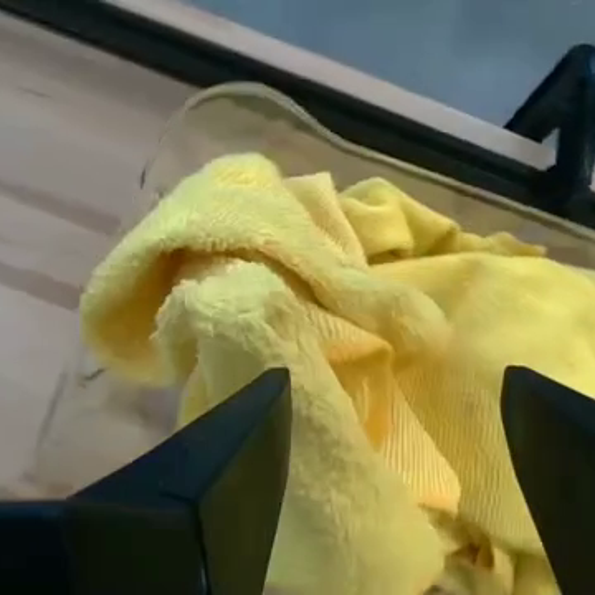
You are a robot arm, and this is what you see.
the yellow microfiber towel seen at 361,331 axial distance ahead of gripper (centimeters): 7.5
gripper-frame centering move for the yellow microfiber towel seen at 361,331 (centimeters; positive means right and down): [-0.8, 2.0]
